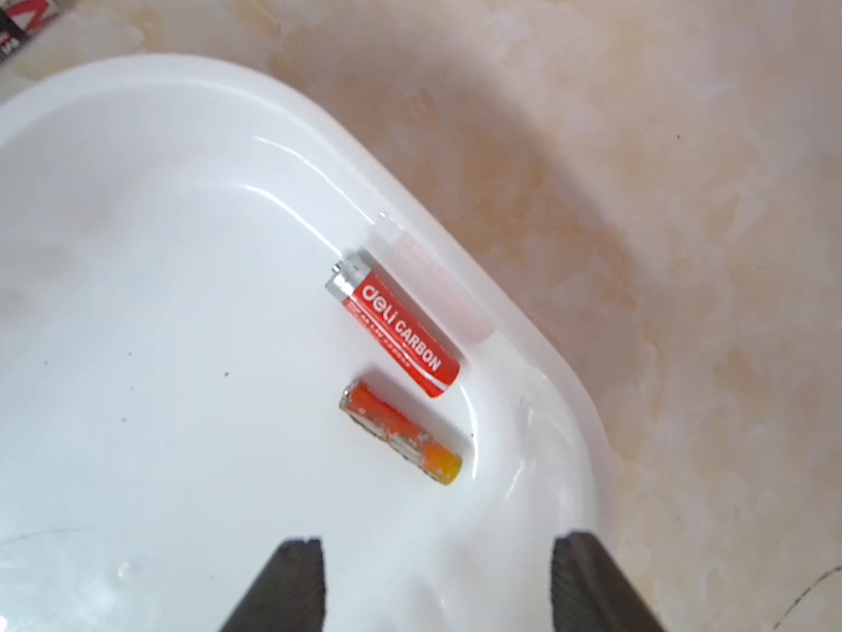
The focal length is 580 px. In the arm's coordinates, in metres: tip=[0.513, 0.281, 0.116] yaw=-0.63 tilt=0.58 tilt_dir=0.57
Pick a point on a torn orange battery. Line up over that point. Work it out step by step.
Torn orange battery: pixel (366, 407)
Where the gripper would land: (366, 444)
Gap right in the image ~ -0.001 m
Gap up in the image ~ 0.012 m
Image right, in the arm's axes = (cos(yaw), sin(yaw)) = (cos(-0.63), sin(-0.63)) = (0.808, -0.589)
Image up, in the arm's axes = (-sin(yaw), cos(yaw)) = (0.589, 0.808)
Move = gap right * image right + gap up * image up = -0.001 * (0.808, -0.589) + 0.012 * (0.589, 0.808) = (0.006, 0.010) m
Target = tip + move = (0.513, 0.281) + (0.006, 0.010) = (0.519, 0.291) m
Length of the move = sqrt(0.006**2 + 0.010**2) = 0.012 m
Lined up already (within 0.02 m)? 0.012 < 0.02, so yes
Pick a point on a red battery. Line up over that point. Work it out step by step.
Red battery: pixel (371, 300)
Where the gripper would land: (366, 444)
Gap right in the image ~ 0.000 m
Gap up in the image ~ 0.043 m
Image right, in the arm's axes = (cos(yaw), sin(yaw)) = (cos(-0.63), sin(-0.63)) = (0.808, -0.589)
Image up, in the arm's axes = (-sin(yaw), cos(yaw)) = (0.589, 0.808)
Move = gap right * image right + gap up * image up = 0.000 * (0.808, -0.589) + 0.043 * (0.589, 0.808) = (0.025, 0.035) m
Target = tip + move = (0.513, 0.281) + (0.025, 0.035) = (0.538, 0.316) m
Length of the move = sqrt(0.025**2 + 0.035**2) = 0.043 m
Lined up already (within 0.02 m)? 0.043 >= 0.02, so no
